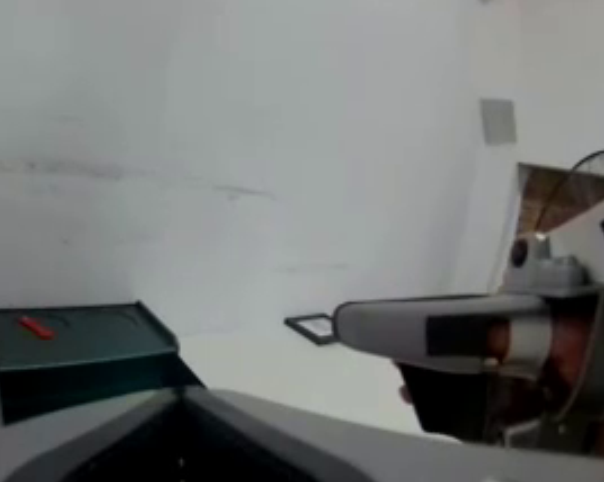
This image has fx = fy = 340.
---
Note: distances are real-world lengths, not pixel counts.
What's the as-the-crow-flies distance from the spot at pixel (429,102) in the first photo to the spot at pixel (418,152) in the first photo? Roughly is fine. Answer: 17 cm
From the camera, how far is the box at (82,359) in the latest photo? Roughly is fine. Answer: 32 cm
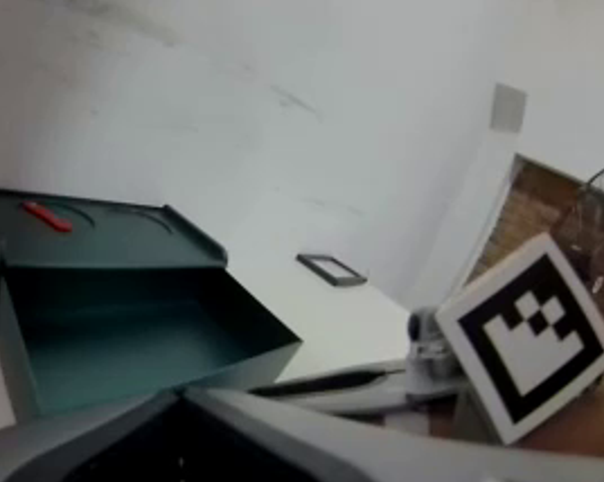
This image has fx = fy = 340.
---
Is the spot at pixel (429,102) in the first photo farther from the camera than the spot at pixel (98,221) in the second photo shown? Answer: Yes
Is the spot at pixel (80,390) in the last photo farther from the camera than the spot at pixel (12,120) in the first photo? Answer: No
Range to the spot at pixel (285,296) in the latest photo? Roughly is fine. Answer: 56 cm
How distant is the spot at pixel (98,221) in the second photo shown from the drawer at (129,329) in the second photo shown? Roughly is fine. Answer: 12 cm
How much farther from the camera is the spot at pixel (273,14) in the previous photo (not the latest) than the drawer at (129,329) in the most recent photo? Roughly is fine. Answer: 28 cm
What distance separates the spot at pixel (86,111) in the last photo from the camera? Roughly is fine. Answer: 29 cm
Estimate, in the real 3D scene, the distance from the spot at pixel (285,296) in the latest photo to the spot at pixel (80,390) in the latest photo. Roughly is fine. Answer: 39 cm
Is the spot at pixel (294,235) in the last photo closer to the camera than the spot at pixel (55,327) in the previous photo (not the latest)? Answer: No
